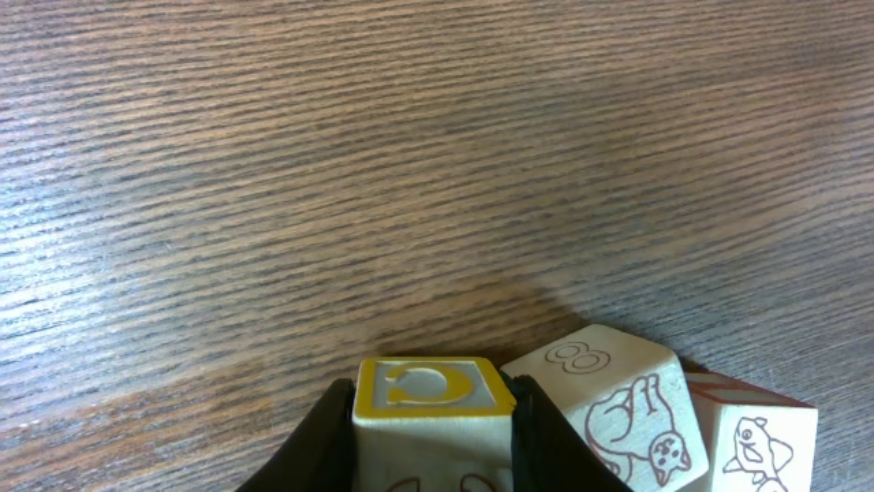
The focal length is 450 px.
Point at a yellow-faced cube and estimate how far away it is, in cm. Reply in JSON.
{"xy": [434, 403], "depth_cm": 8.0}
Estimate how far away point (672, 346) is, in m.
0.131
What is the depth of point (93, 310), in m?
0.095
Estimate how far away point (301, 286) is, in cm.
10.5
